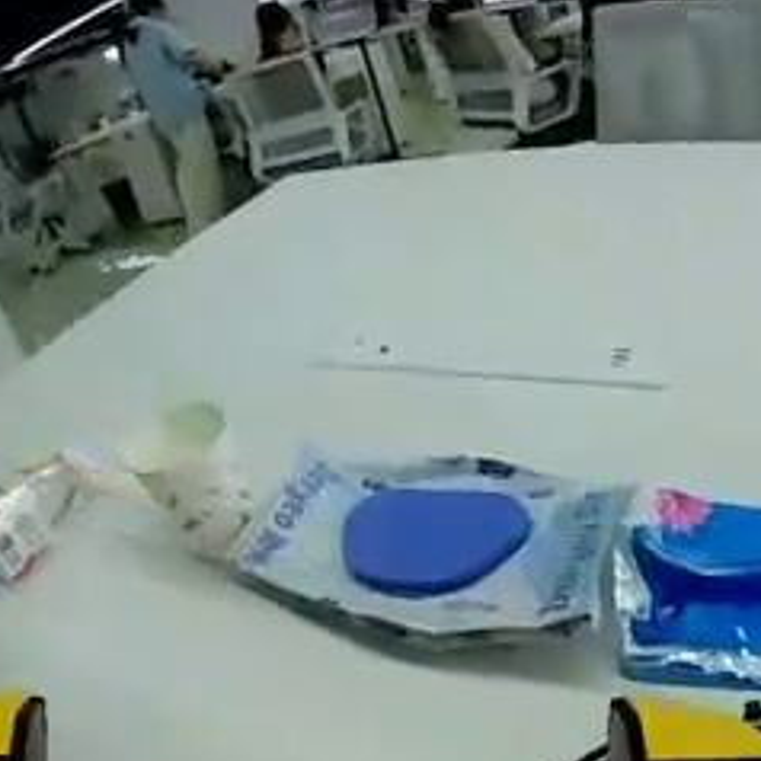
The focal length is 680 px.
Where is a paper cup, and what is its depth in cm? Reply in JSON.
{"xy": [209, 487], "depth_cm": 37.7}
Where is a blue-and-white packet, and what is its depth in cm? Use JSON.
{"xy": [545, 589], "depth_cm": 28.4}
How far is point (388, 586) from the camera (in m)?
0.334
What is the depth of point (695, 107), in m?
1.234
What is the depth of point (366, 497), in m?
0.406
